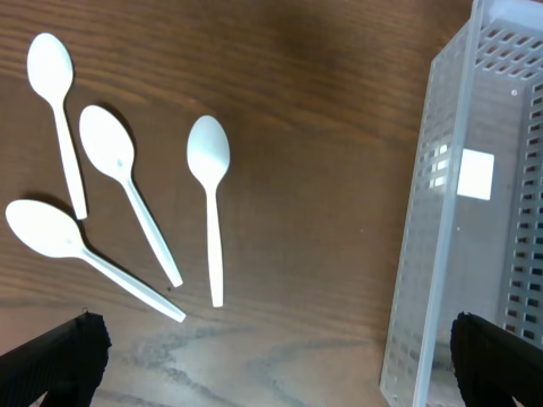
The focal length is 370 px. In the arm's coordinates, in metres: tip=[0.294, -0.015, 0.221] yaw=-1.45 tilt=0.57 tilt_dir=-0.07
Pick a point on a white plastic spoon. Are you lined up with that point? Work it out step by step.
White plastic spoon: pixel (103, 133)
Where the gripper would land: (243, 268)
Error right in the picture ~ -0.122 m
Error up in the picture ~ 0.115 m
Picture right, in the arm's axes = (cos(yaw), sin(yaw)) = (cos(-1.45), sin(-1.45)) = (0.121, -0.993)
Picture up, in the arm's axes = (-sin(yaw), cos(yaw)) = (0.993, 0.121)
Move = error right * picture right + error up * picture up = -0.122 * (0.121, -0.993) + 0.115 * (0.993, 0.121) = (0.099, 0.135) m
Goal = tip + move = (0.294, -0.015) + (0.099, 0.135) = (0.393, 0.120) m
Distance to move = sqrt(0.099**2 + 0.135**2) = 0.167 m
Lined up (within 0.02 m)? 0.167 >= 0.02, so no
